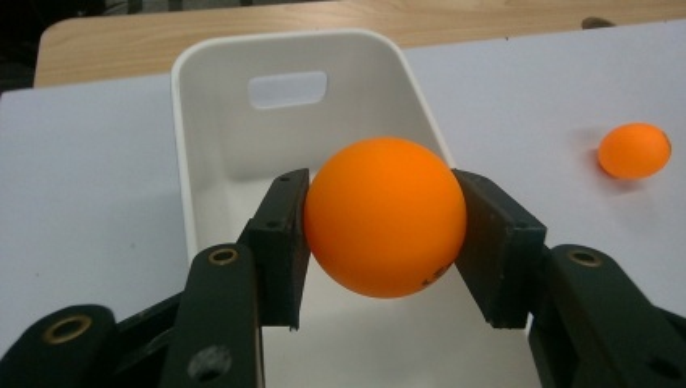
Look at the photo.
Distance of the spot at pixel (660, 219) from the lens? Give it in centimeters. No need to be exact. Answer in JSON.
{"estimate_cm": 25}
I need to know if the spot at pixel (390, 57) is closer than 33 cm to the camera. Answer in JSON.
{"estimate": true}
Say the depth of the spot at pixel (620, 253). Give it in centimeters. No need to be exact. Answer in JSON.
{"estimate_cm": 23}
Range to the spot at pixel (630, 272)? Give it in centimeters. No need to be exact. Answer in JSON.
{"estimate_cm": 23}
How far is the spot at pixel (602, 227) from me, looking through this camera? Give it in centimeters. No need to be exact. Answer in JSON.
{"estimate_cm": 24}
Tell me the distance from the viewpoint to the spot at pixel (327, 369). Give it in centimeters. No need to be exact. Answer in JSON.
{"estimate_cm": 18}
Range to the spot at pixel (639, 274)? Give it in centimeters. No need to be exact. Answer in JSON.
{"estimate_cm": 23}
